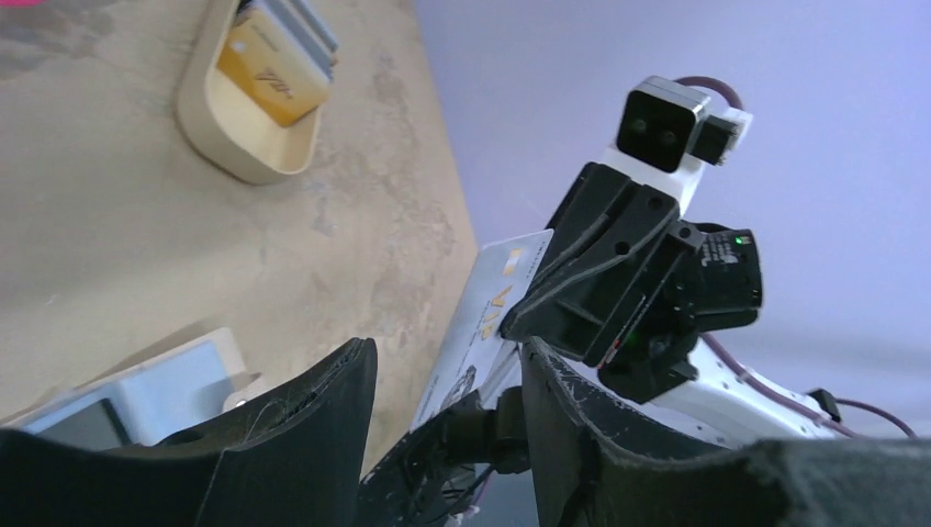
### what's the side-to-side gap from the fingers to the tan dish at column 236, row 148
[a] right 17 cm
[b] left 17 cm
b

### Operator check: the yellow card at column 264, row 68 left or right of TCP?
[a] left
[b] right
a

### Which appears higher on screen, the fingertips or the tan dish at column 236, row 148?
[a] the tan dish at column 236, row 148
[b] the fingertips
a

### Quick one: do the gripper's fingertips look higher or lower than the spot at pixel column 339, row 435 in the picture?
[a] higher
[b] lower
a

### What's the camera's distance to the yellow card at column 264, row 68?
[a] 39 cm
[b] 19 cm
a

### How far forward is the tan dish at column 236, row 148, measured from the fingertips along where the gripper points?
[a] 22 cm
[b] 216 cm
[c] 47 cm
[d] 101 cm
a

